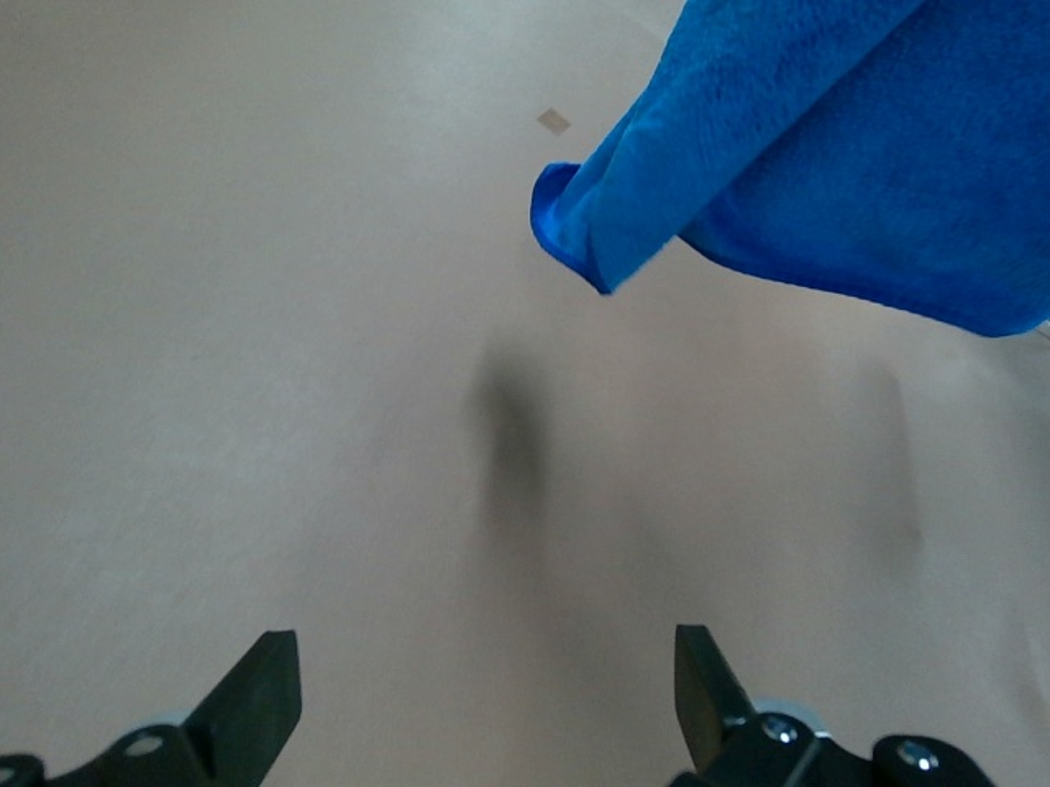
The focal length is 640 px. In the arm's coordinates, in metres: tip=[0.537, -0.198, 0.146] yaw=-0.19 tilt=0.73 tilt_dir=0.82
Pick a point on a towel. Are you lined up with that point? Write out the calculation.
Towel: pixel (844, 146)
Going straight down, the gripper lands at: (365, 691)
Error right in the image ~ 0.112 m
Error up in the image ~ 0.170 m
Image right, in the arm's axes = (cos(yaw), sin(yaw)) = (cos(-0.19), sin(-0.19)) = (0.982, -0.189)
Image up, in the arm's axes = (-sin(yaw), cos(yaw)) = (0.189, 0.982)
Move = error right * image right + error up * image up = 0.112 * (0.982, -0.189) + 0.170 * (0.189, 0.982) = (0.142, 0.146) m
New position = tip + move = (0.537, -0.198) + (0.142, 0.146) = (0.679, -0.052) m
Distance to move = sqrt(0.142**2 + 0.146**2) = 0.204 m
Lined up (within 0.02 m)? 0.204 >= 0.02, so no
